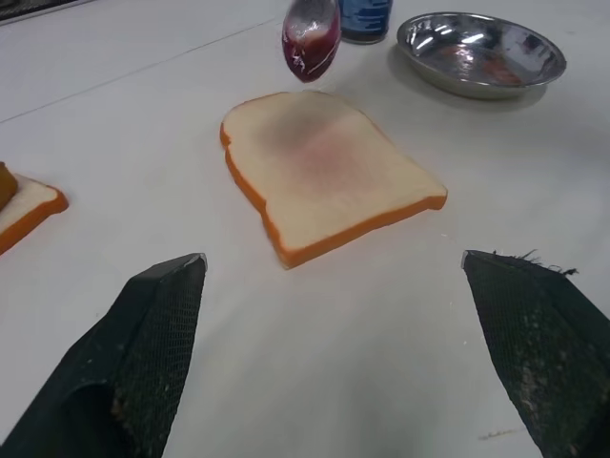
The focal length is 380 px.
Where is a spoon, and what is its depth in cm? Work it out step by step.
Position in the image: (312, 23)
Edges: (282, 41), (338, 41)
Size in pixels = 338 - 282 = 56 px
Actual size ≈ 2.7 cm
Distance from the camera = focal length · actual size / size in pixels = 380 · 2.7 / 56 = 18.3 cm
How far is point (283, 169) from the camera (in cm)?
22.6
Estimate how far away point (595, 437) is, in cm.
5.8
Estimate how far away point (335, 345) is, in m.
0.165
